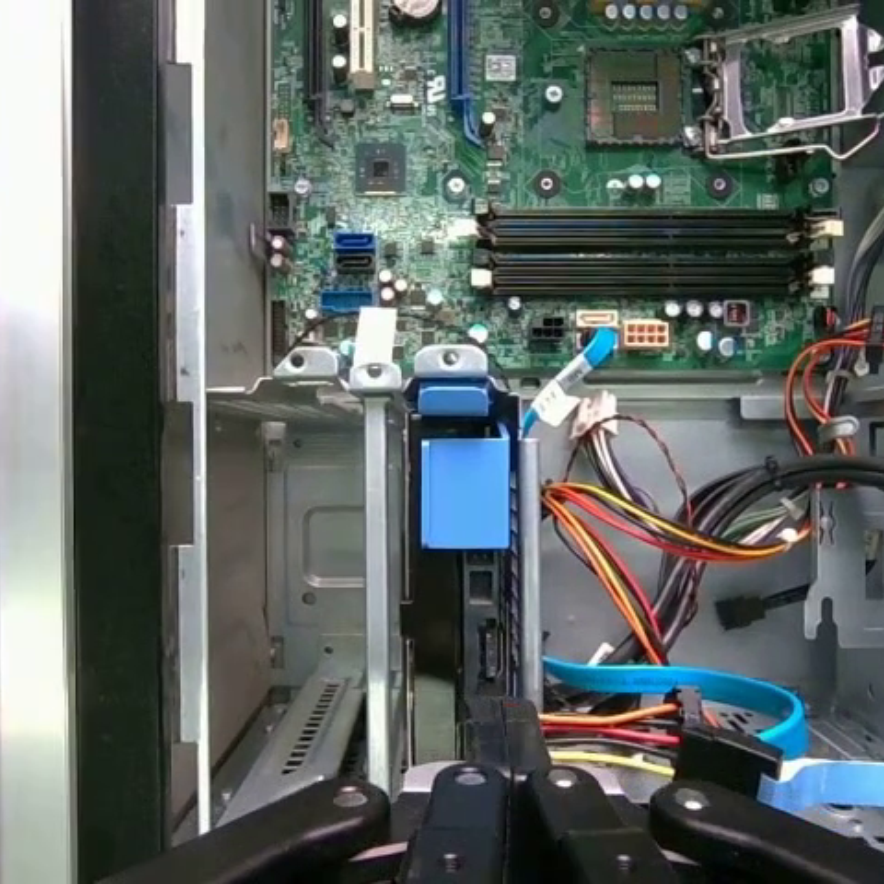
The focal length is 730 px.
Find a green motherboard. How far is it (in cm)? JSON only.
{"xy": [498, 161], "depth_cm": 31.5}
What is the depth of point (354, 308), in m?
0.31
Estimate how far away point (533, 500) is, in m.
0.18
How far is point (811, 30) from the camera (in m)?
0.30
